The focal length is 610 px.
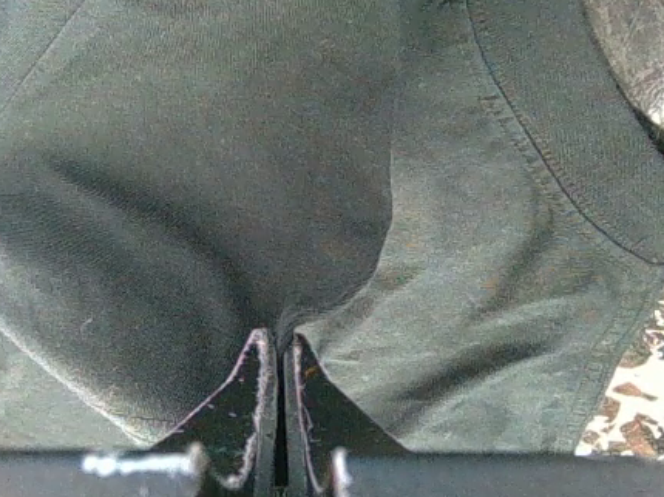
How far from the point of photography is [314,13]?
0.179 meters

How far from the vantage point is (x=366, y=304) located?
253 millimetres

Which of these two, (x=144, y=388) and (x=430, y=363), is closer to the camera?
(x=144, y=388)

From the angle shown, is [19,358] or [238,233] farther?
[19,358]

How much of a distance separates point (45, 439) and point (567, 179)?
43.1 cm

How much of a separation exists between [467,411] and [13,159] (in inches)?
8.79

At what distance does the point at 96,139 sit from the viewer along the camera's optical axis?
0.733ft

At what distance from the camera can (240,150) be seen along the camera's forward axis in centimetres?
21.2

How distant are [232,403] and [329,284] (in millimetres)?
125

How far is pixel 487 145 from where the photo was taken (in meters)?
0.197

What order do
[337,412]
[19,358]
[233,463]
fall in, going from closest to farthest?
[233,463] → [337,412] → [19,358]

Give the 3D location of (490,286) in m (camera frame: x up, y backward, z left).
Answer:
(-0.015, -0.235, -0.060)

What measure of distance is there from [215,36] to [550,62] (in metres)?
0.101

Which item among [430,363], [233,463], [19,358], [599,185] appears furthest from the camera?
[19,358]

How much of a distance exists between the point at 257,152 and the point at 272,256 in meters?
0.038

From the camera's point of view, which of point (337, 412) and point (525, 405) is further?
point (525, 405)

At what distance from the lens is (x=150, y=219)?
0.733 ft

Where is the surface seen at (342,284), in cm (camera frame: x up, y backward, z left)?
(-1.3, -22.0, -0.3)

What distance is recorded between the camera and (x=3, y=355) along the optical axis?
0.386m

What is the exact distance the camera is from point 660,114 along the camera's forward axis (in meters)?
0.178

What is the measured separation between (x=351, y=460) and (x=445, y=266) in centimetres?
20.4

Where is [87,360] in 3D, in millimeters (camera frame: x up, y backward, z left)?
(-40, -210, 88)

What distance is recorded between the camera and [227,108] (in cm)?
20.5
